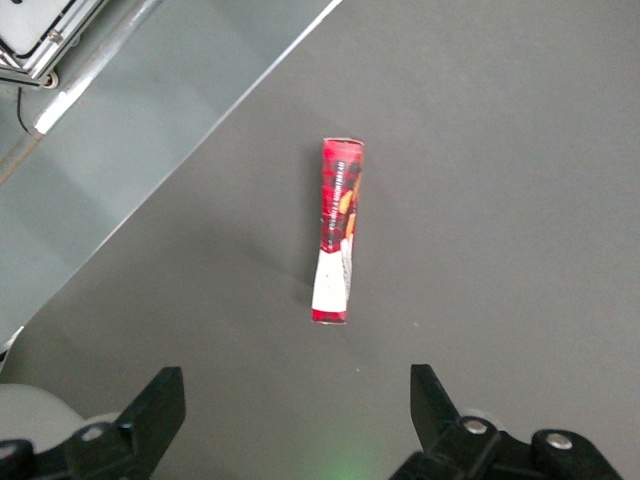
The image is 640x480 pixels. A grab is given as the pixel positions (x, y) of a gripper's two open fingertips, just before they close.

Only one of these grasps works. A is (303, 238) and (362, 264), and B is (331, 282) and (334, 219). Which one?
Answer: A

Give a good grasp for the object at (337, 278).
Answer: [[313, 230], [352, 233]]

